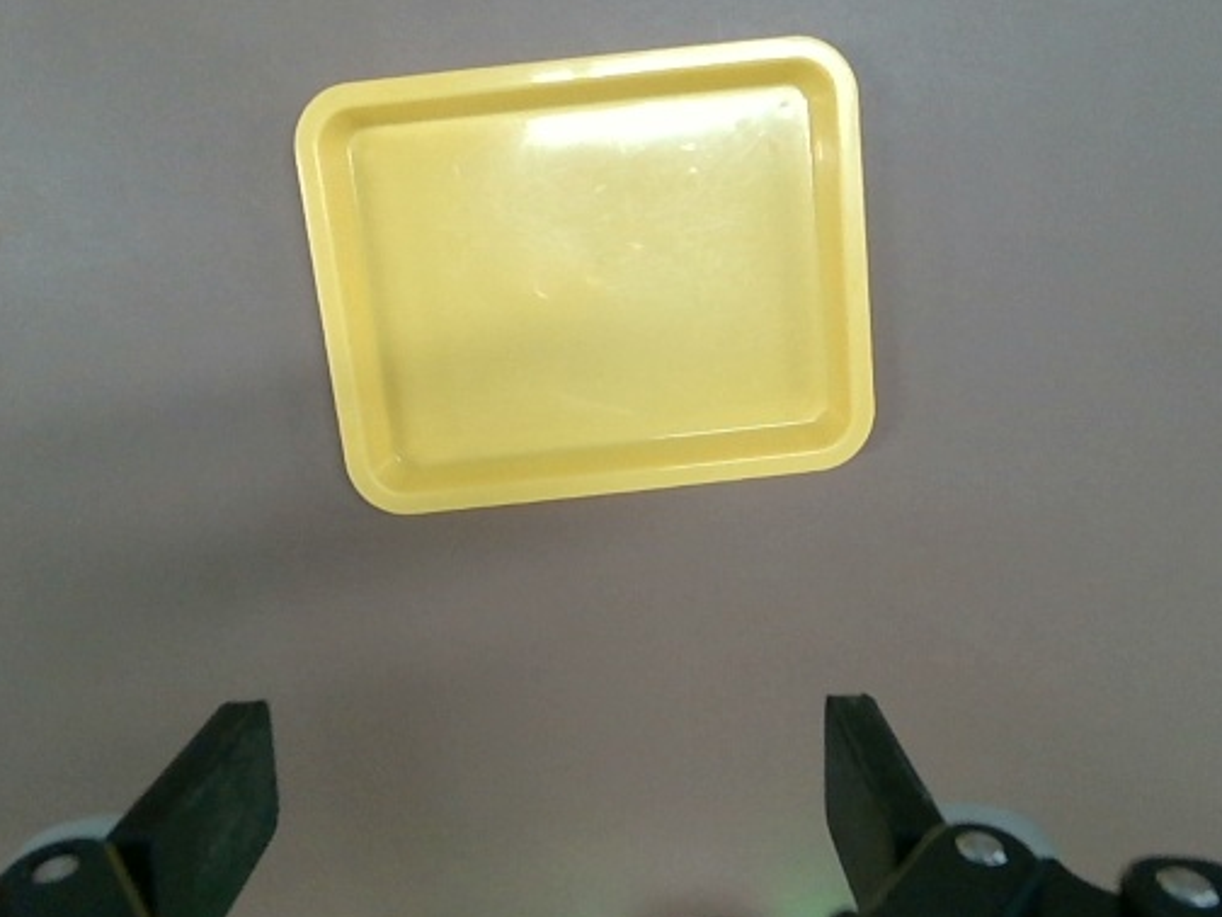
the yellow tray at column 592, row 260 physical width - 13.1in
